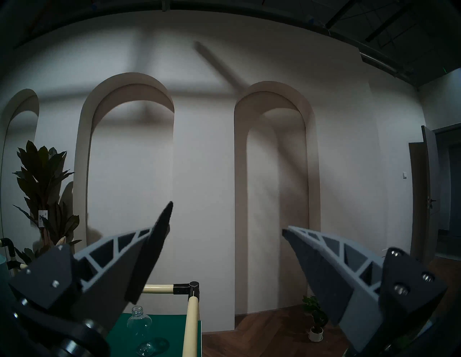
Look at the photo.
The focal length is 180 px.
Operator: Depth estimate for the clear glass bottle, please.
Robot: 34.8cm
